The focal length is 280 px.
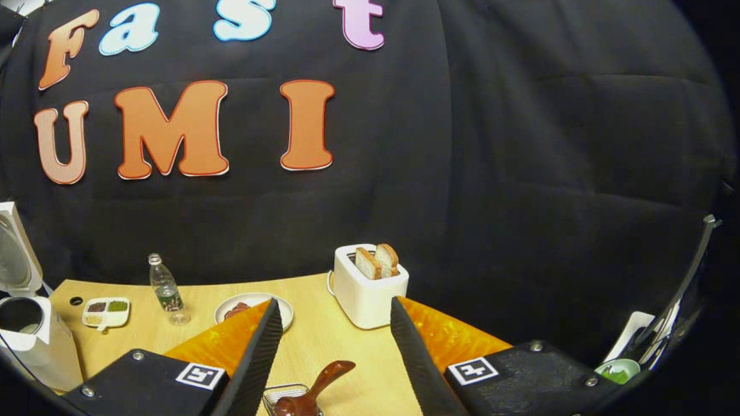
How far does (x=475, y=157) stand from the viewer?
0.92 metres

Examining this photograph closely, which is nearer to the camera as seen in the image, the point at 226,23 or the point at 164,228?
the point at 226,23

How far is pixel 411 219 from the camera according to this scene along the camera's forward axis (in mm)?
1003

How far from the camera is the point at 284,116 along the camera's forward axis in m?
0.72

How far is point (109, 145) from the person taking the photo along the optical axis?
518 millimetres

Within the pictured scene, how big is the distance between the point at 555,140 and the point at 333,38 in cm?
78.0

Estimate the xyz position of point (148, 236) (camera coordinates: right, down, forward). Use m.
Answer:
(-0.695, 0.129, 0.661)

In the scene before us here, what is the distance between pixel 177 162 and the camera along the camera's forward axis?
63.6cm

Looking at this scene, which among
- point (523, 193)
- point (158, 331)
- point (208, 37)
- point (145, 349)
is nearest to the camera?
point (145, 349)

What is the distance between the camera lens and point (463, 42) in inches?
32.96

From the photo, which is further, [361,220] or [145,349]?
[361,220]

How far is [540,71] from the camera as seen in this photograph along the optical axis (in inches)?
25.37

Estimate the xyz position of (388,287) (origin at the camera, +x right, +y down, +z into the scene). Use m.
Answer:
(0.041, 0.184, 0.541)

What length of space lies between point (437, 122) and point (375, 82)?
0.29m

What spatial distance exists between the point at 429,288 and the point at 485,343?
1068 mm

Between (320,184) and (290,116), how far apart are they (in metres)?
0.25

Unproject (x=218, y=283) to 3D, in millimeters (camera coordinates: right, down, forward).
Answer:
(-502, 309, 800)

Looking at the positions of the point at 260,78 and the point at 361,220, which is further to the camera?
the point at 361,220

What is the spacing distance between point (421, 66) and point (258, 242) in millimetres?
902

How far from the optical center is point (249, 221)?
30.56 inches

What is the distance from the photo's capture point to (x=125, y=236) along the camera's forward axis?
0.63m

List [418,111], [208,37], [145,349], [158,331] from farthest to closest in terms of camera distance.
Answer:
[418,111]
[208,37]
[158,331]
[145,349]

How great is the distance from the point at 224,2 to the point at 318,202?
0.81m
